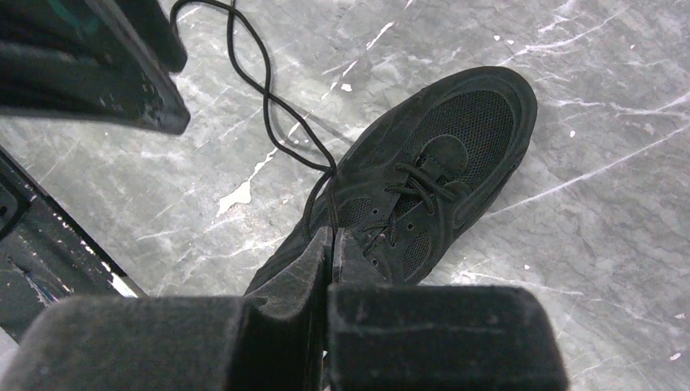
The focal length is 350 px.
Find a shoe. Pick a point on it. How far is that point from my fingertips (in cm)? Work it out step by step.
Where the fingertips would meet: pixel (337, 238), depth ≈ 14.9 cm
Shoe: pixel (427, 166), depth ≈ 21.4 cm
Ahead = object depth - fingertip depth = 21.4 - 14.9 = 6.5 cm
Right of the fingertips ≈ 5.2 cm
Down from the fingertips ≈ -3.5 cm
Total distance = √(ahead² + right² + down²) = √(6.5² + 5.2² + (-3.5)²) = 9.0 cm
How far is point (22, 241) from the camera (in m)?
0.325
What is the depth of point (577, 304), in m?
0.275
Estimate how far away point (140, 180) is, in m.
0.311
